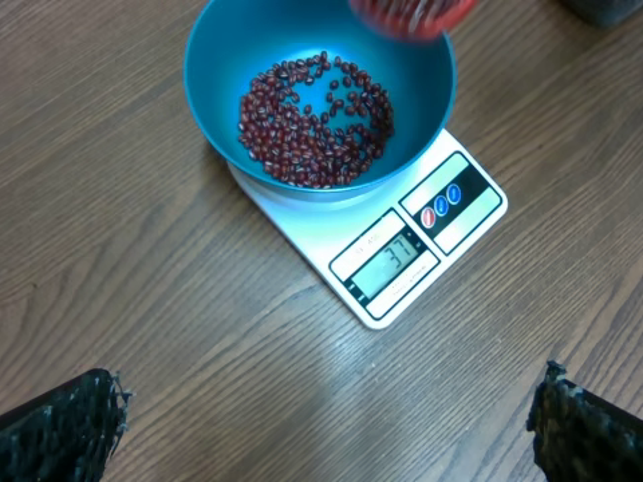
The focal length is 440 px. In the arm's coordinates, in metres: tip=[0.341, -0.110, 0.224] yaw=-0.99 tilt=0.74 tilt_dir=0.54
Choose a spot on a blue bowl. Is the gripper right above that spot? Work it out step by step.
Blue bowl: at (251, 34)
Going straight down, the gripper lands at: (317, 376)
Error right in the picture ≈ -0.052 m
Error up in the picture ≈ 0.232 m
Picture right, in the arm's axes = (cos(yaw), sin(yaw)) = (cos(-0.99), sin(-0.99)) = (0.549, -0.836)
Picture up, in the arm's axes = (-sin(yaw), cos(yaw)) = (0.836, 0.549)
Move = error right × picture right + error up × picture up = -0.052 × (0.549, -0.836) + 0.232 × (0.836, 0.549) = (0.165, 0.171) m
New position = tip + move = (0.341, -0.110) + (0.165, 0.171) = (0.506, 0.061) m
Length of the move = √(0.165² + 0.171²) = 0.238 m
Lined up (within 0.02 m)? 0.238 ≥ 0.02, so no
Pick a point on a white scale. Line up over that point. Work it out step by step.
White scale: at (381, 240)
Going straight down, the gripper lands at: (317, 376)
Error right in the picture ≈ 0.045 m
Error up in the picture ≈ 0.097 m
Picture right, in the arm's axes = (cos(yaw), sin(yaw)) = (cos(-0.99), sin(-0.99)) = (0.549, -0.836)
Picture up, in the arm's axes = (-sin(yaw), cos(yaw)) = (0.836, 0.549)
Move = error right × picture right + error up × picture up = 0.045 × (0.549, -0.836) + 0.097 × (0.836, 0.549) = (0.106, 0.016) m
New position = tip + move = (0.341, -0.110) + (0.106, 0.016) = (0.447, -0.094) m
Length of the move = √(0.106² + 0.016²) = 0.107 m
Already lined up (within 0.02 m)? 0.107 ≥ 0.02, so no
